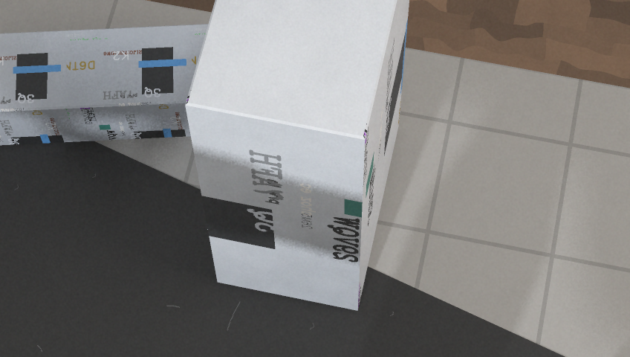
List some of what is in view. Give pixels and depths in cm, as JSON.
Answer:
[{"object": "box", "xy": [296, 140], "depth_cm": 55.4}]

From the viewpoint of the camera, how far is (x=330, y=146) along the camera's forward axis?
0.552 meters

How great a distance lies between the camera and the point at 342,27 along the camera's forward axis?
0.560 metres

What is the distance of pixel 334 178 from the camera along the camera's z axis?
0.576 metres

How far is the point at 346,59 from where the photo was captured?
554mm

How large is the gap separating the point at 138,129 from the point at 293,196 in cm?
14.8

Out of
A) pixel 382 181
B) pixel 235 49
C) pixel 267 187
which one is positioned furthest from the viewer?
pixel 382 181

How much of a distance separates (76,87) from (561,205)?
0.226 metres

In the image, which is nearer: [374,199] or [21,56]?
[374,199]

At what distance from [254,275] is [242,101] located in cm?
15.3

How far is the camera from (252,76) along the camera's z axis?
1.810ft

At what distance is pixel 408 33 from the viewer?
1.794 m

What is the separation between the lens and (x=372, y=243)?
709 mm

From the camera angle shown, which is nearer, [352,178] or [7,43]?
[352,178]

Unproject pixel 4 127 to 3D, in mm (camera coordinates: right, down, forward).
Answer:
(-141, -23, 716)

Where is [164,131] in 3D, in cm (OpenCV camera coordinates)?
(-6.9, -2.2, 72.7)

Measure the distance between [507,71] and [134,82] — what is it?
177 millimetres

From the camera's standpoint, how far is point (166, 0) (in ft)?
5.956
